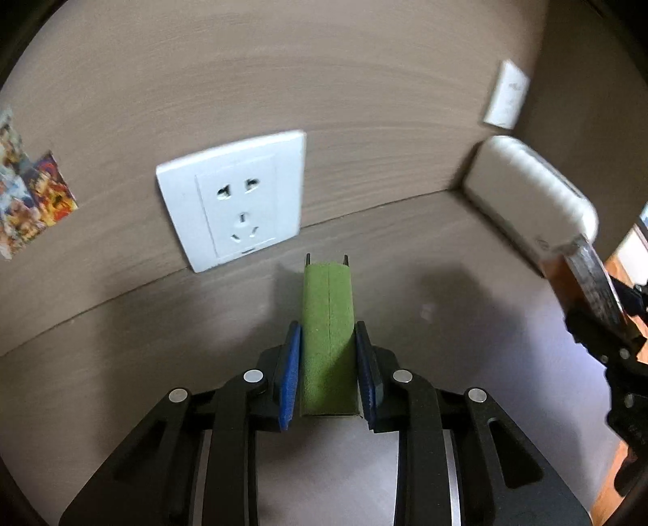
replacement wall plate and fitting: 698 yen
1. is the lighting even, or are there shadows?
uneven, with soft shadows
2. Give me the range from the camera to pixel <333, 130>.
approx. 138 millimeters
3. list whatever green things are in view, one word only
block
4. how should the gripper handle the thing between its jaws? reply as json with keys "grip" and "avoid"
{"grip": "hold it by its two flat sides", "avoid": "bumping or bending the prongs at the far end"}
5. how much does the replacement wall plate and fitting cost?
it costs 698 yen.
